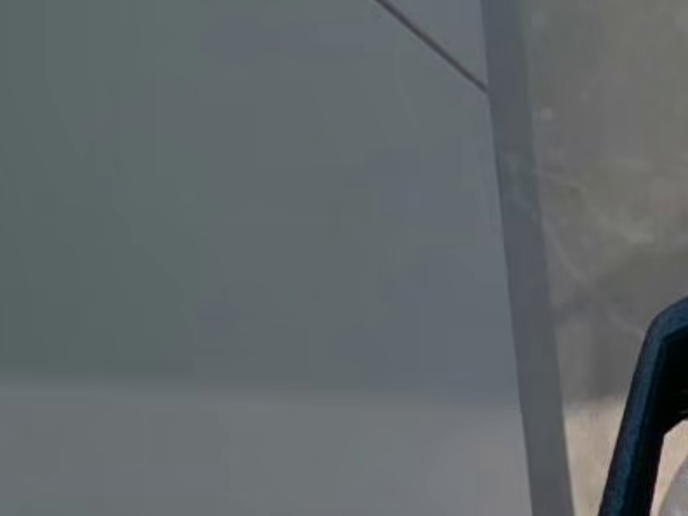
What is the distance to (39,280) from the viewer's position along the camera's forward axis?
13.96 inches

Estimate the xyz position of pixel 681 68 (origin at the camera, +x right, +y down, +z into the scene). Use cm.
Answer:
(20.8, -11.9, 68.5)

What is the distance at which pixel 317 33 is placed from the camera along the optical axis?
532mm

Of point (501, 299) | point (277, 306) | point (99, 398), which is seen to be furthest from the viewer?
point (501, 299)

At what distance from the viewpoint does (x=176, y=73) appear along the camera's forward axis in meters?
0.435

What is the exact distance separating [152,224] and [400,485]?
0.171 metres

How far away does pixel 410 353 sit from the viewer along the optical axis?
54.3 centimetres

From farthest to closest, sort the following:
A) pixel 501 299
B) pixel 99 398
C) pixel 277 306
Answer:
pixel 501 299
pixel 277 306
pixel 99 398

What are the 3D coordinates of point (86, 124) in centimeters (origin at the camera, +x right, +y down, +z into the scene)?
(-7.6, -4.0, 38.9)

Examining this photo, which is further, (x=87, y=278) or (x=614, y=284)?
(x=614, y=284)

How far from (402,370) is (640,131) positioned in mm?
257

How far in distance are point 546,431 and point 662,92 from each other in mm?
223

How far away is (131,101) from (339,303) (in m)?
0.129

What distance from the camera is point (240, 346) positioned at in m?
0.429

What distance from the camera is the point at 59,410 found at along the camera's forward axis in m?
0.349

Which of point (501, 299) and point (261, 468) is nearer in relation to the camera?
point (261, 468)

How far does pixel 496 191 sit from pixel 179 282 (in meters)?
0.338

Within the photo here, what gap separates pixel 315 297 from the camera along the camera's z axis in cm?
48.1

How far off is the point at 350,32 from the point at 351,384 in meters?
0.174

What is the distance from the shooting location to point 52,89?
37.9 cm

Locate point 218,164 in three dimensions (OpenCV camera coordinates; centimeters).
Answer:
(-4.3, -3.3, 44.4)

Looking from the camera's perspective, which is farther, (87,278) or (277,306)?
(277,306)

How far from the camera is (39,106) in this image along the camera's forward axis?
0.373m
